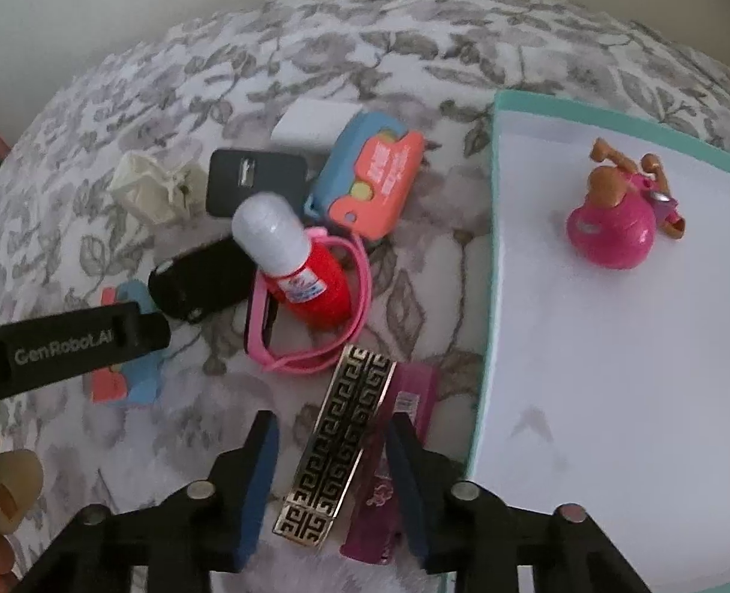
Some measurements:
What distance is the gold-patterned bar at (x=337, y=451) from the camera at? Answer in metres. 0.125 meters
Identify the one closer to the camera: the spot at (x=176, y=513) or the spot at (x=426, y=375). The spot at (x=176, y=513)
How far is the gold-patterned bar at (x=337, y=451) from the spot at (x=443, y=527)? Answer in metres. 0.064 meters
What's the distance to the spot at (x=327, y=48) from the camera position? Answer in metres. 0.269 meters
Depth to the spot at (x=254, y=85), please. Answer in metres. 0.266 meters
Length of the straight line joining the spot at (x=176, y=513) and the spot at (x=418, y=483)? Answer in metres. 0.057 meters
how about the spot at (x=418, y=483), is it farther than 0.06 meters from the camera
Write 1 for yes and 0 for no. 1
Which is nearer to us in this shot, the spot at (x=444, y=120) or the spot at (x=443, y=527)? The spot at (x=443, y=527)
